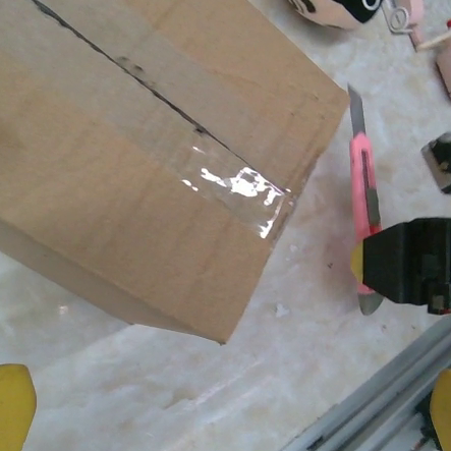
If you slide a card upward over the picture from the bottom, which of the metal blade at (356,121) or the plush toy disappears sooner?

The metal blade

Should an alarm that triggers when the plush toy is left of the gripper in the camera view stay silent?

Yes

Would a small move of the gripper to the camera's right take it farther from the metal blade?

No

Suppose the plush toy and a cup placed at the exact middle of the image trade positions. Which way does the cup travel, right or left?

Right

